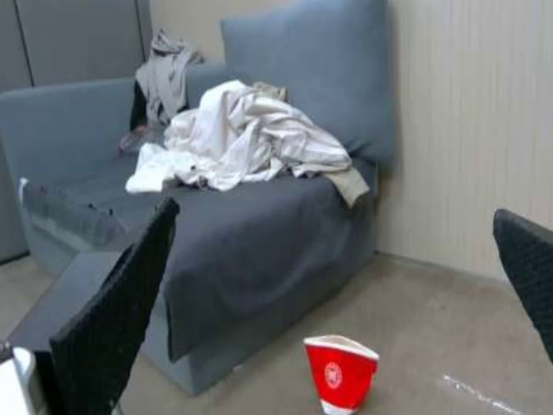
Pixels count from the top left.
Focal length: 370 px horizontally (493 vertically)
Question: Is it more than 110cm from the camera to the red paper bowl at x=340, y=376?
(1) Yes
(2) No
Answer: 2

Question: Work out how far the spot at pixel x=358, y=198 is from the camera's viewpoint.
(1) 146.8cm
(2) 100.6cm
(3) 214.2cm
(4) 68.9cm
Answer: 2

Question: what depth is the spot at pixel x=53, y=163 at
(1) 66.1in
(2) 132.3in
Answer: 1

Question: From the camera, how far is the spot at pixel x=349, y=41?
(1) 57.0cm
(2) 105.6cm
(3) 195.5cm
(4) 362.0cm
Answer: 2

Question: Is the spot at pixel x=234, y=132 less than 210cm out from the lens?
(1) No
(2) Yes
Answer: 2

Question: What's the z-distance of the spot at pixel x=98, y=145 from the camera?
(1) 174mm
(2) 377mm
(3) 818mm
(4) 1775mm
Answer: 4

